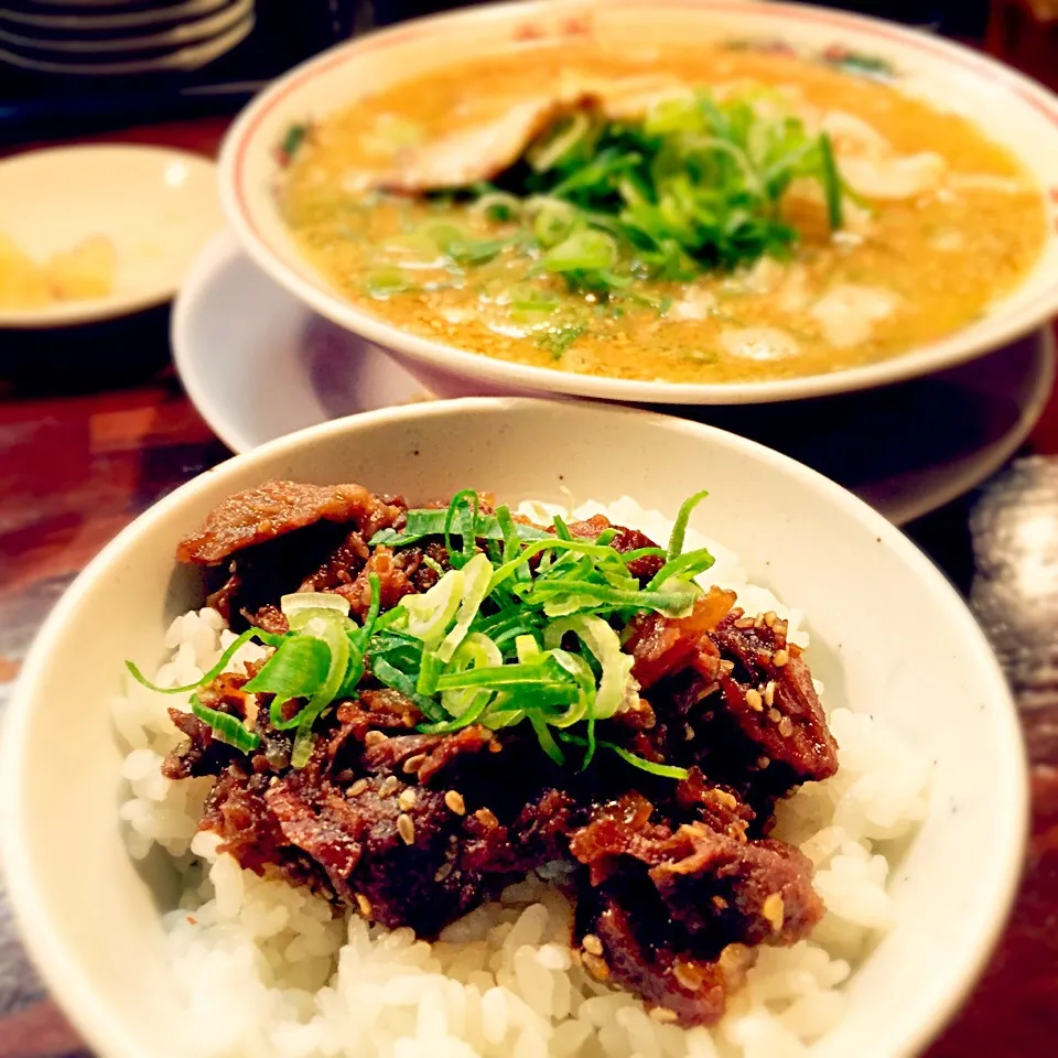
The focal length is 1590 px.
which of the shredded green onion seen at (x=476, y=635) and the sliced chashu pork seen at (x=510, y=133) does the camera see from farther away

The sliced chashu pork.

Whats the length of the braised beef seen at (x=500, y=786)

8.2 centimetres.

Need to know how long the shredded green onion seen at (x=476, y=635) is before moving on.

6.9 centimetres.

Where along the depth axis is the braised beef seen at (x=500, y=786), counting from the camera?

18.7 centimetres.

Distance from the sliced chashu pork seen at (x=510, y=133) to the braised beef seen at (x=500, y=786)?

16.6 centimetres.

